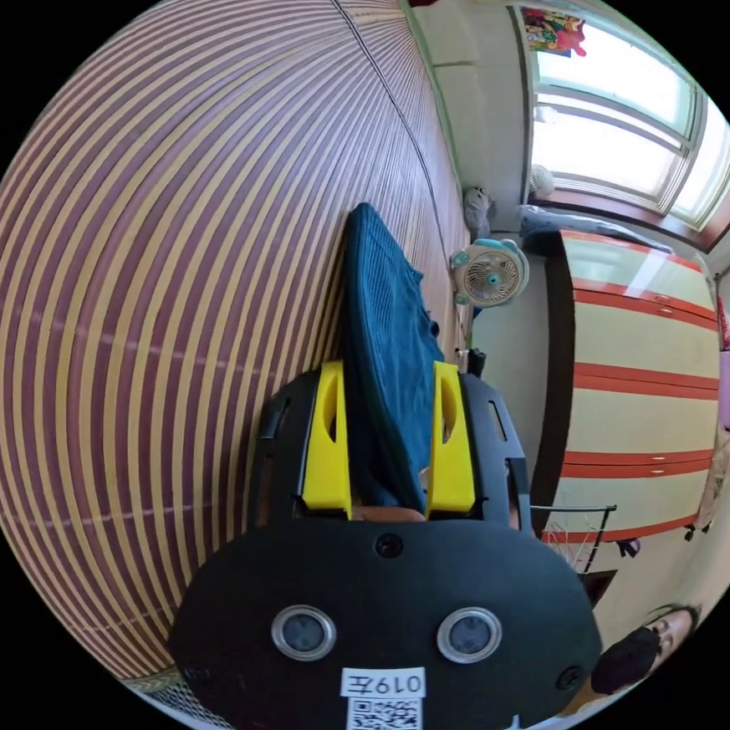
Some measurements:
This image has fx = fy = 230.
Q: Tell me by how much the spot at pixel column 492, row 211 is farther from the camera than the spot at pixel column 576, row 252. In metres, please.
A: 0.81 m
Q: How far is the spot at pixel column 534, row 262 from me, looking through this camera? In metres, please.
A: 2.11 m
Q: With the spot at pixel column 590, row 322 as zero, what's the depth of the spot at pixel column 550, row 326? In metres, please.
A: 0.57 m
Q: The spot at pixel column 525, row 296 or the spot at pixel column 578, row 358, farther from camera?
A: the spot at pixel column 525, row 296
